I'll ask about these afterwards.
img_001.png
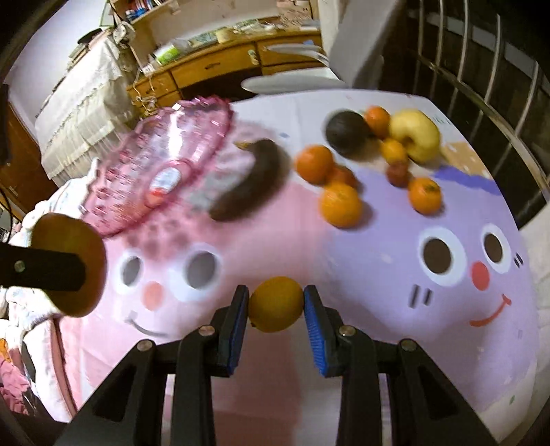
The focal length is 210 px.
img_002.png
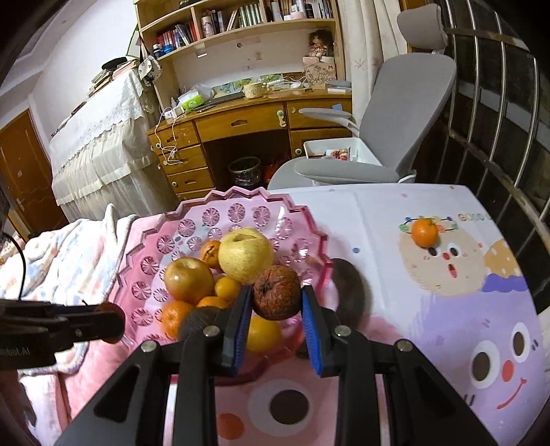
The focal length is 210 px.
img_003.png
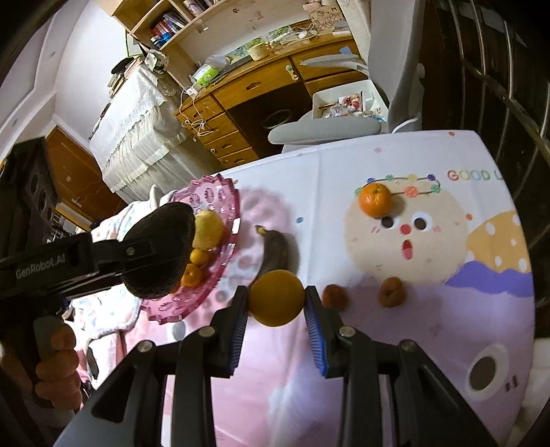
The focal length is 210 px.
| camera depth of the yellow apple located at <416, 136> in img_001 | 18.6 cm |
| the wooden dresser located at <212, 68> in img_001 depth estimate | 81.3 cm |
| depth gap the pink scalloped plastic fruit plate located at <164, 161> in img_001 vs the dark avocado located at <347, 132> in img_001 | 10.6 cm |
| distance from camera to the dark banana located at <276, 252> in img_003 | 27.7 cm |
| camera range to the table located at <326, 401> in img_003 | 18.0 cm |
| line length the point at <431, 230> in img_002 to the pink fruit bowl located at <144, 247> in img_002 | 42.9 cm |
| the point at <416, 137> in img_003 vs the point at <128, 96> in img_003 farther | The point at <128, 96> in img_003 |
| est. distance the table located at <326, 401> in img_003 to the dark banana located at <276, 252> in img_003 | 20.1 cm |
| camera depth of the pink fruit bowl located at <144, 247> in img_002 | 27.5 cm |
